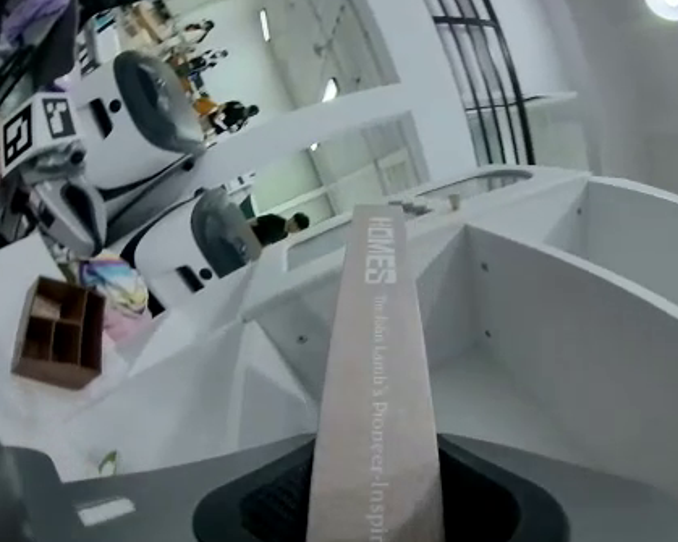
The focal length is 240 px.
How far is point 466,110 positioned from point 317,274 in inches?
98.37

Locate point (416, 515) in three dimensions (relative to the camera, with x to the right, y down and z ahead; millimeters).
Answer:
(24, 83, 56)

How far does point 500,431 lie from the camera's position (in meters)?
0.253

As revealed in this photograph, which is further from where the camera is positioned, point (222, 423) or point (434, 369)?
point (434, 369)

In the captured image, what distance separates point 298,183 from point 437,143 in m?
5.019

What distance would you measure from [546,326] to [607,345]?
83 millimetres

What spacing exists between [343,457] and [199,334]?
61.7 cm

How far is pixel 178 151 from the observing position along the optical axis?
0.986 meters

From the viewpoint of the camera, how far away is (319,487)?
0.069 meters

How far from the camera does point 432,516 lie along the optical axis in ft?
0.180

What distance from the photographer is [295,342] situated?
12.53 inches

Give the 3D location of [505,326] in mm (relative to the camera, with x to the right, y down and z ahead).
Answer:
(250, 78, 308)

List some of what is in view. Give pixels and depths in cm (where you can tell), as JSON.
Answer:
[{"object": "box", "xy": [60, 330]}, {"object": "tan hardback book", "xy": [369, 444], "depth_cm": 7.3}]

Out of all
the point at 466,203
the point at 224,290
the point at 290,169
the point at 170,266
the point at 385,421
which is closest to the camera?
the point at 385,421

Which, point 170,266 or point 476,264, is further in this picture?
point 170,266

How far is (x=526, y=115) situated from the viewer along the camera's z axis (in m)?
1.924

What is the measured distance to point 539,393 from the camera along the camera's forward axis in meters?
0.257

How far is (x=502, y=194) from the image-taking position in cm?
34.7
